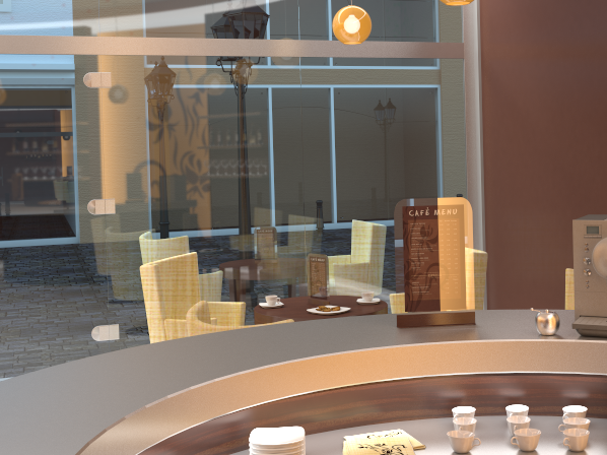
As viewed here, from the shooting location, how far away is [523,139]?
7.34 meters

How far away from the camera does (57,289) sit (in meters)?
7.17

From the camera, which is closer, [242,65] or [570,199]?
[570,199]

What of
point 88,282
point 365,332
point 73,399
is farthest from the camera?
point 88,282

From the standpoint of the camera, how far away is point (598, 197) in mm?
6335

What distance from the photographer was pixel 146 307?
19.0ft

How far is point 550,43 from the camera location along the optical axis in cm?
683

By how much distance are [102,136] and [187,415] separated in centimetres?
523

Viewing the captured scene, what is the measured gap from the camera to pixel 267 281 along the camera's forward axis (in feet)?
25.1

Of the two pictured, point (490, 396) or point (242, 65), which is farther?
point (242, 65)

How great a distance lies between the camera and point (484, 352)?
8.80 feet

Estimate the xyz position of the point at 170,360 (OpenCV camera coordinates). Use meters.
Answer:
(-0.37, 0.37, 2.58)

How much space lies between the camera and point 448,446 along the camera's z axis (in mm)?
2607

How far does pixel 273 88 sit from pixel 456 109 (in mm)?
1704

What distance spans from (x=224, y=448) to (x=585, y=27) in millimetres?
4838

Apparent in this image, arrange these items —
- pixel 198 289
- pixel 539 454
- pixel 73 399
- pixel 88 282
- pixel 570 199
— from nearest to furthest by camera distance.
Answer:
pixel 73 399, pixel 539 454, pixel 198 289, pixel 570 199, pixel 88 282

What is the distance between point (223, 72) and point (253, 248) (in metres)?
1.48

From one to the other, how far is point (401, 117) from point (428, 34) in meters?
0.79

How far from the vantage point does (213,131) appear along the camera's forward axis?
7422 millimetres

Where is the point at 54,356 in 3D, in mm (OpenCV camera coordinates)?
(-1933, 1000, 7201)

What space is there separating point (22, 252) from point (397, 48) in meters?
3.54

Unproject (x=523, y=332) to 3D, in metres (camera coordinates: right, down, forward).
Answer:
(0.68, 0.32, 2.77)

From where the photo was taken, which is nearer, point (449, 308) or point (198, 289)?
point (449, 308)
